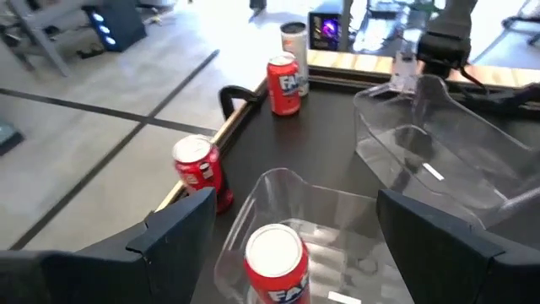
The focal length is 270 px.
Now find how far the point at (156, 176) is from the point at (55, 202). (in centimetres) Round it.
58 cm
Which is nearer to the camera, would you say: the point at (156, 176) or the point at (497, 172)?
the point at (497, 172)
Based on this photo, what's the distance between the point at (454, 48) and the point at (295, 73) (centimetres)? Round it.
29 cm
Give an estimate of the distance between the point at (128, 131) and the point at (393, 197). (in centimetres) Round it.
211 cm
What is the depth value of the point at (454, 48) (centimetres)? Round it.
48 cm
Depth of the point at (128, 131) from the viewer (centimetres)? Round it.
192 cm
